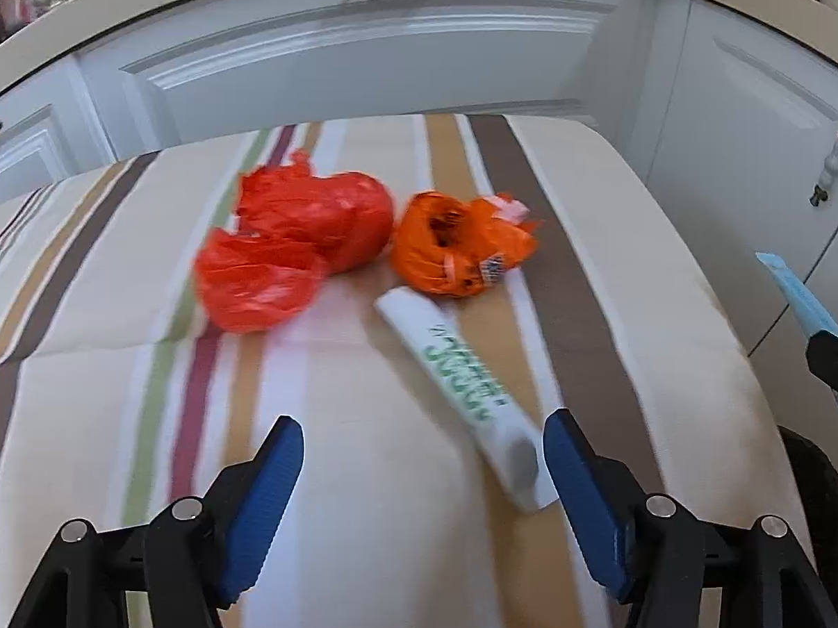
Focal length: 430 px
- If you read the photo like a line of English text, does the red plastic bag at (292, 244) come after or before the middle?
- before
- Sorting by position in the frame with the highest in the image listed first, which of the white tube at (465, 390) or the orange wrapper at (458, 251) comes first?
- the orange wrapper
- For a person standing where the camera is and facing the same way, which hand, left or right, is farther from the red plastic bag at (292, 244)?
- right
